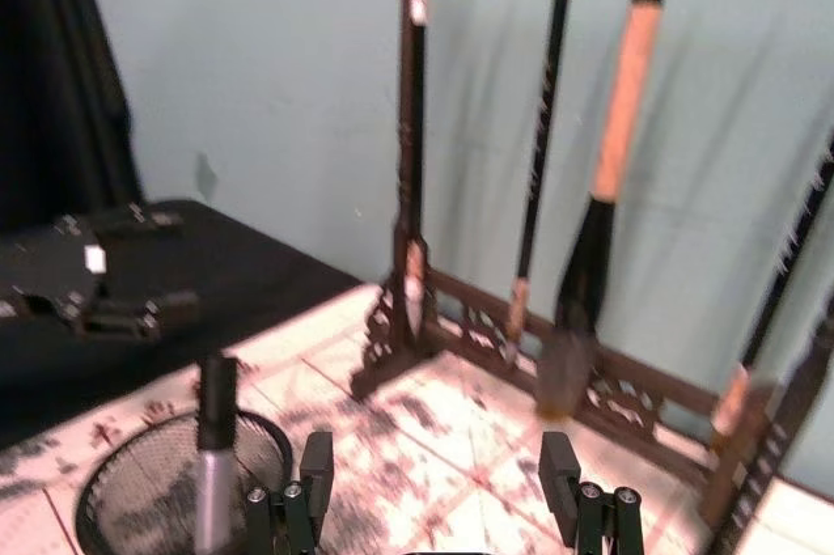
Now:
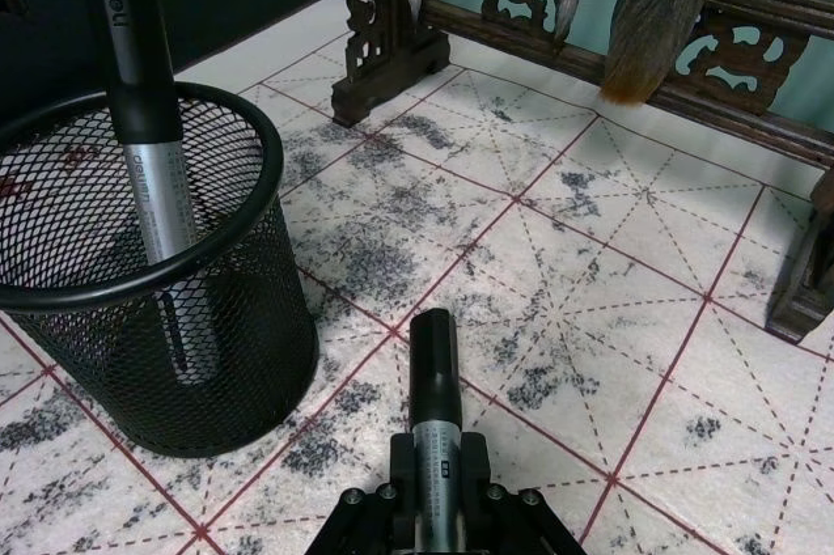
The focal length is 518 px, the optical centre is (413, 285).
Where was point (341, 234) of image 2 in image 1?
[339, 502]
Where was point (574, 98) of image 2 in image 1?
hidden
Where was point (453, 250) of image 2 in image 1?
[422, 525]
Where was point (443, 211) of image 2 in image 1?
[419, 487]
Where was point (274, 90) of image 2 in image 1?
[310, 366]
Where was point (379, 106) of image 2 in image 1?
[386, 387]
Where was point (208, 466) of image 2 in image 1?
out of view
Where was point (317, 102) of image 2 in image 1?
[340, 379]
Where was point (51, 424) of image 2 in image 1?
out of view
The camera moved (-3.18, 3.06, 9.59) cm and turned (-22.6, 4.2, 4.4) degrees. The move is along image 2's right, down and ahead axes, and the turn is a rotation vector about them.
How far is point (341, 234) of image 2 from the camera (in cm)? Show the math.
In image 1: (339, 502)
Lens distortion: small
Corrected for the turn = (339, 502) rotated by (22.6, -4.2, -4.4) degrees = (315, 293)
Parallax in y = 293 − 234 = 59 px
Pixels from centre = 293 − 285 = 8 px
Depth = (focal length × move down − pixels from centre × move ahead) ÷ parallax = (518 × 3.06 − 8 × 9.59) ÷ 59 = (1585.08 − 76.72) ÷ 59 = 1508.36 ÷ 59 = 25.6 cm
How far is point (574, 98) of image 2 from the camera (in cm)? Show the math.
In image 1: hidden, so can't triangulate
Depth ≈ 32.5 cm
